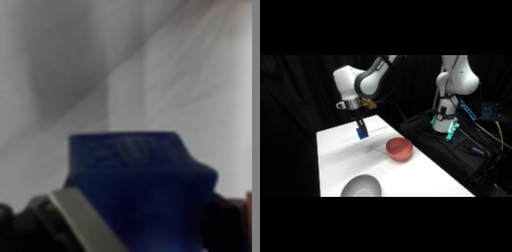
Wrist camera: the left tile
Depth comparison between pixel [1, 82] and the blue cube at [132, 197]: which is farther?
It would be pixel [1, 82].
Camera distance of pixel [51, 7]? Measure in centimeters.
Maybe 27.5 cm.
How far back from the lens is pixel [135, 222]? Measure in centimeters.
About 13.0 cm from the camera.
